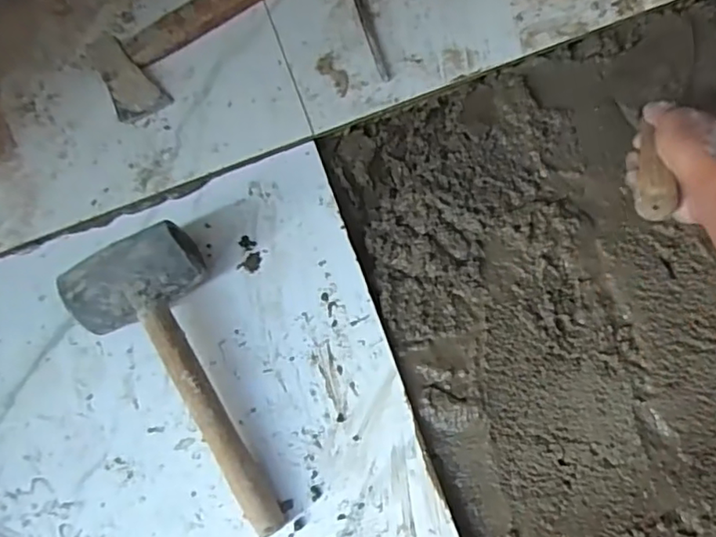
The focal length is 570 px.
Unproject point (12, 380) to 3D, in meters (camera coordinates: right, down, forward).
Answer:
(-0.328, 0.112, 0.618)

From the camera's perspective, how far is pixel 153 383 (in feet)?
1.912

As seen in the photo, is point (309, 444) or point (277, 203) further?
point (277, 203)

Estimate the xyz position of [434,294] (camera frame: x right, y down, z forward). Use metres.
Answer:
(0.077, 0.026, 0.553)

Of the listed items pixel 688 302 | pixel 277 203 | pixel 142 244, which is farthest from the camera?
pixel 277 203

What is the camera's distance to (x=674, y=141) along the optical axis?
42.7 centimetres

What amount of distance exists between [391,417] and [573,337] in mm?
184

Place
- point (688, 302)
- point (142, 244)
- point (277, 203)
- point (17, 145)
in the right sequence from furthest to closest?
1. point (17, 145)
2. point (277, 203)
3. point (142, 244)
4. point (688, 302)

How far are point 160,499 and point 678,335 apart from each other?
1.618ft

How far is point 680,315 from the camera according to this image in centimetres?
49.3

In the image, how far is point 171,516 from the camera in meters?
0.526

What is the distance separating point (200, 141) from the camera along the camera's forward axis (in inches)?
26.15

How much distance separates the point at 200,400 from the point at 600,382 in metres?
0.356

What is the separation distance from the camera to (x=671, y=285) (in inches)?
19.83

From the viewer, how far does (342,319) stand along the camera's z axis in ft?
1.831

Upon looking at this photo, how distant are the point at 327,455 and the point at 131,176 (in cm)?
36.7

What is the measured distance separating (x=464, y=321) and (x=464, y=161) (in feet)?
0.563

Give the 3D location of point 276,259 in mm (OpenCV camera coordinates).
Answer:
(-76, -7, 599)

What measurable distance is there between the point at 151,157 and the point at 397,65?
0.282m

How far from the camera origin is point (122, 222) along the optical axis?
0.658 meters

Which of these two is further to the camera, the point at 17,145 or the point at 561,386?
the point at 17,145

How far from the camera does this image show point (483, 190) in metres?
0.578

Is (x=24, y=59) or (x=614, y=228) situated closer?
(x=614, y=228)
